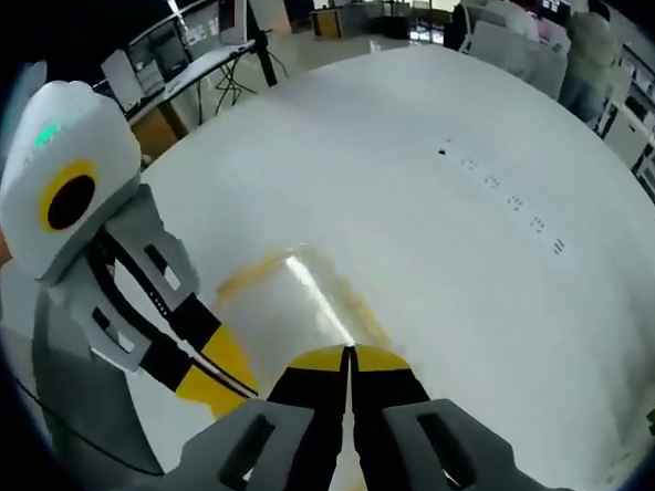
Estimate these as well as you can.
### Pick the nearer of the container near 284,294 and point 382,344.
point 382,344

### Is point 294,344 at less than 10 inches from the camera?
Yes

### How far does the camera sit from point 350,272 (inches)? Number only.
9.1

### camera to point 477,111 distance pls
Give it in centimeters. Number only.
33.2

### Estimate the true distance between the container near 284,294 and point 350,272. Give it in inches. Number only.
2.8

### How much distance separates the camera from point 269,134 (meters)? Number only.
0.385

